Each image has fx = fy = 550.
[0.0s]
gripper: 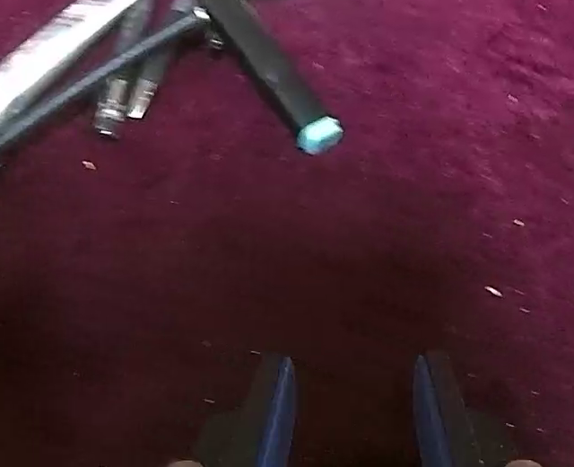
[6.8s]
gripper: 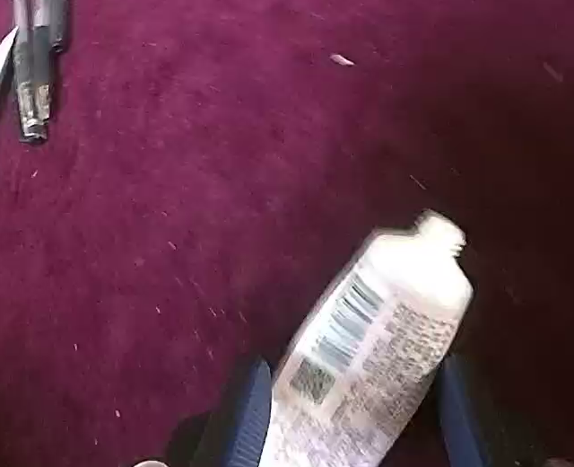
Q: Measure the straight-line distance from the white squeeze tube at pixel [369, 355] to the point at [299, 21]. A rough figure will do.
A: about 106 millimeters
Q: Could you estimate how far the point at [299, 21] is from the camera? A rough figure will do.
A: about 165 millimeters
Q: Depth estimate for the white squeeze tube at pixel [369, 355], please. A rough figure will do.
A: about 116 millimeters
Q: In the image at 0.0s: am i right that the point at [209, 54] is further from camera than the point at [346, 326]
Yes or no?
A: yes
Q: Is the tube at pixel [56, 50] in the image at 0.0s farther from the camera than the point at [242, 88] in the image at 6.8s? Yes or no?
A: yes
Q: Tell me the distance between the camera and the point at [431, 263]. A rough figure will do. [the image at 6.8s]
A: about 113 millimeters
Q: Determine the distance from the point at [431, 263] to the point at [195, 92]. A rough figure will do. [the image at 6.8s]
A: about 108 millimeters
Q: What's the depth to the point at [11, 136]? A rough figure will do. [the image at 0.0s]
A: about 202 millimeters
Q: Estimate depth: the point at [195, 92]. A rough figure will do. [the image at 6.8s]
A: about 183 millimeters
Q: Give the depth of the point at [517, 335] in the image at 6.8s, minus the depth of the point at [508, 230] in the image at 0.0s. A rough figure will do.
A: -61 millimeters
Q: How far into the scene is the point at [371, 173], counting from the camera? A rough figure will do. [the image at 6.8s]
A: about 144 millimeters
